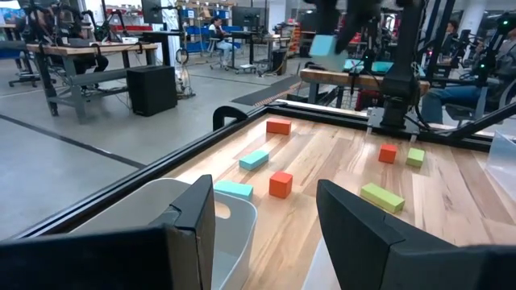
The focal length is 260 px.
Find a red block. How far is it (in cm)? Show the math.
Location: (280, 182)
Endpoints: (279, 197), (282, 171)
Size in pixels = √((282 - 279)² + (197 - 171)²) = 26 px
Physical size ≈ 4.2 cm
Distance = focal length · physical size / size in pixels = 260 · 4.2 / 26 = 42.0 cm
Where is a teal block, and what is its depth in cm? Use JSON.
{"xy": [256, 158], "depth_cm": 51.2}
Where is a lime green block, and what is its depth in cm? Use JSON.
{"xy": [384, 198], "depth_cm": 40.3}
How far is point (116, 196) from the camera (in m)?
0.39
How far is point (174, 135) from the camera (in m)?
2.74
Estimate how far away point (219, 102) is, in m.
3.86
